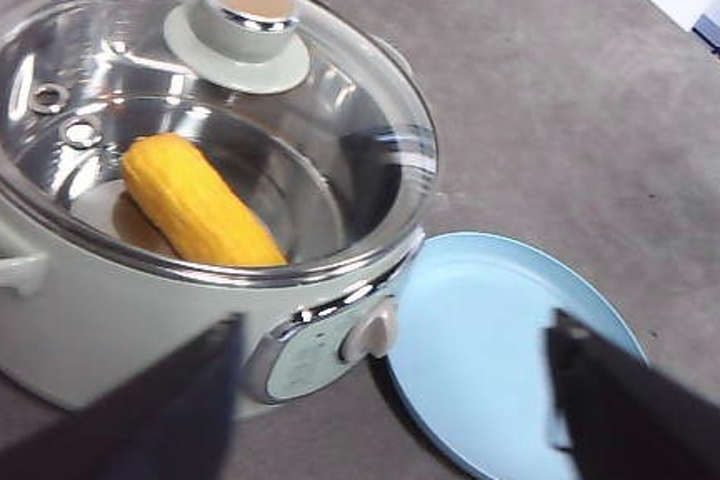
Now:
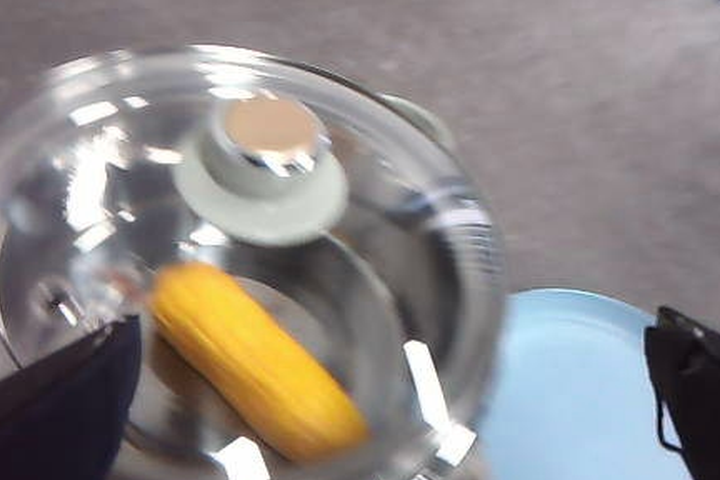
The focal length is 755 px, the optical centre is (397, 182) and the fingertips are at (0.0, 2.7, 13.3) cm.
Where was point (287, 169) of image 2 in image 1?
[260, 25]
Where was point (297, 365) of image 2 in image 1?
[244, 222]
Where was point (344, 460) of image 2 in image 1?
[269, 269]
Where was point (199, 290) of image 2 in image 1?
[169, 151]
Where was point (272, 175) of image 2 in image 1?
[246, 29]
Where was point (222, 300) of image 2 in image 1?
[188, 162]
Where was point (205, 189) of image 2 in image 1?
[187, 41]
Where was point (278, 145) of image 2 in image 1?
[256, 11]
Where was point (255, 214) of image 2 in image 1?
[226, 65]
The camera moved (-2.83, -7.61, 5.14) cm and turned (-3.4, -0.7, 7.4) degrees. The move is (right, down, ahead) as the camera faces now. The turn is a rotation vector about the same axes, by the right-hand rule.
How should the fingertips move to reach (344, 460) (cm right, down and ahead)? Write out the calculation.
Match in image 1: (269, 269)
Lens distortion: small
Without the rotation = (269, 269) rotated by (3.4, 0.7, -7.4) degrees = (288, 239)
Parallax in y = 239 - 460 = -221 px
Pixels from centre = 239 - 182 = 57 px
Depth = (focal length * move down - pixels from centre * move ahead) / parallax = (755 * (-7.61) - 57 * 5.14) / (-221) = (-5745.55 - 292.98) / (-221) = -6038.53 / (-221) = 27.3 cm
Right of the camera = (x - centre x) * depth / focal length = (344 - 397) * 27.3 / 755 = -1.9 cm
Down from the camera = (y - centre y) * depth / focal length = (460 - 182) * 27.3 / 755 = 10.1 cm
From the fingertips = (right, down, depth) - fingertips = (-1.9, 10.1, 27.3) - (0.0, 2.7, 13.3) = (-1.9, 7.4, 14.0) cm
Is that point where the fingertips would close? no
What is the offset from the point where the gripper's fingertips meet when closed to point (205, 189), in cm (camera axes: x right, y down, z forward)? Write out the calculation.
Match in image 1: (187, 41)
Lens distortion: small
Without the rotation = (187, 41) rotated by (3.4, 0.7, -7.4) degrees = (175, 23)
Parallax in y = 23 - 189 = -166 px
Pixels from centre = 23 - 182 = -159 px
Depth = (focal length * move down - pixels from centre * move ahead) / parallax = (755 * (-7.61) - (-159) * 5.14) / (-166) = (-5745.55 - (-817.26)) / (-166) = -4928.29 / (-166) = 29.7 cm
Right of the camera = (x - centre x) * depth / focal length = (205 - 397) * 29.7 / 755 = -7.6 cm
Down from the camera = (y - centre y) * depth / focal length = (189 - 182) * 29.7 / 755 = 0.3 cm
From the fingertips = (right, down, depth) - fingertips = (-7.6, 0.3, 29.7) - (0.0, 2.7, 13.3) = (-7.6, -2.4, 16.4) cm
Is that point where the fingertips would close? no
